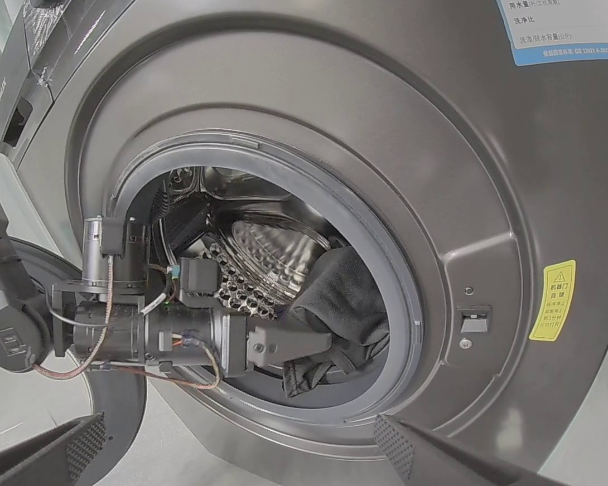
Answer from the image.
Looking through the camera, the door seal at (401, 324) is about 19.4cm away.
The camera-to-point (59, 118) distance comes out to 20.2cm.
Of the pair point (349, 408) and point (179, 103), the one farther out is point (349, 408).
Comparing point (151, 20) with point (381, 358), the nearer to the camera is point (151, 20).
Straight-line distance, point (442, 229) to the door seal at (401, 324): 7.2cm.
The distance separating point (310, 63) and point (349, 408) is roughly 29.3cm.
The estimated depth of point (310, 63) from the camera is 13.7cm.
